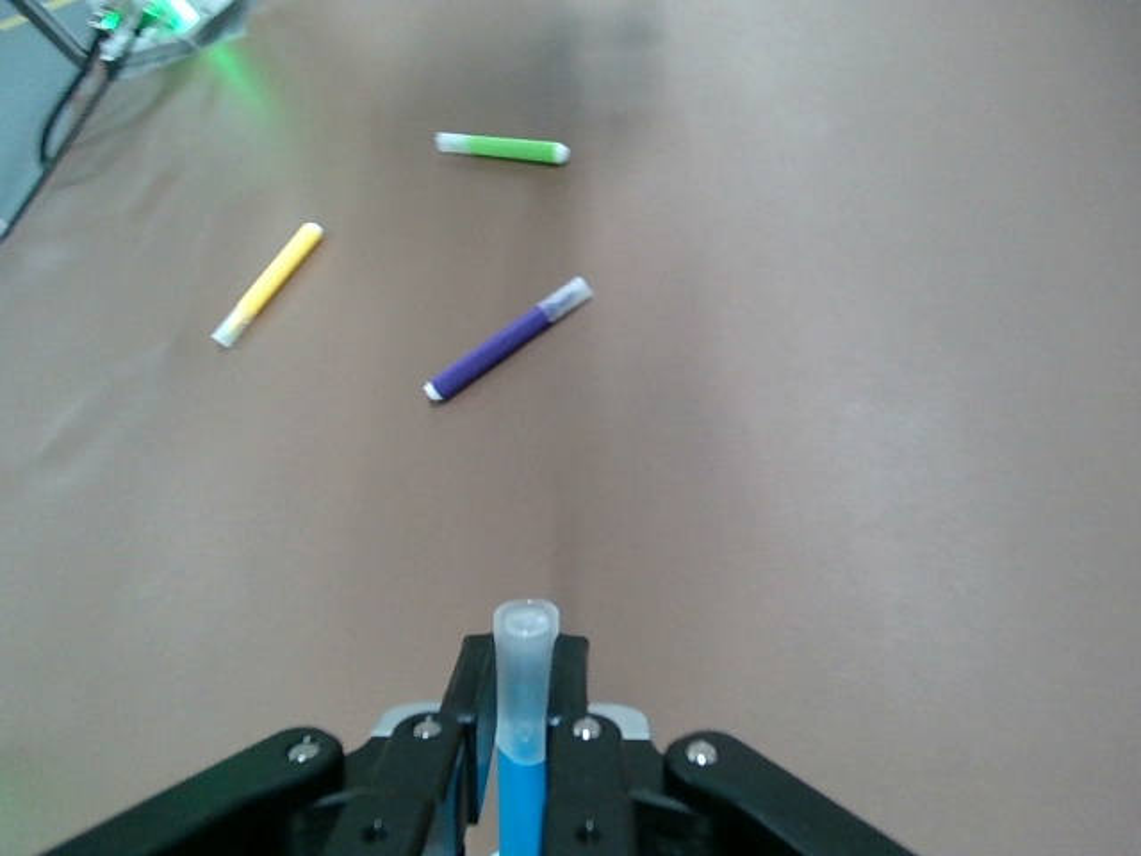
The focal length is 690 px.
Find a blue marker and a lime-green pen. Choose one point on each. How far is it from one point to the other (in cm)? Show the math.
Blue marker: pixel (576, 293), depth ≈ 47.6 cm
Lime-green pen: pixel (457, 143), depth ≈ 60.0 cm
Offset across the image ≈ 18.8 cm
Depth offset = 60.0 - 47.6 = 12.4 cm
Distance = √(offset across the image² + depth offset²) = √(18.8² + 12.4²) = 22.5 cm
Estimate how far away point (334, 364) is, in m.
0.53
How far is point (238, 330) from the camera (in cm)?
58.2
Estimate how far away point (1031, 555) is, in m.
0.32
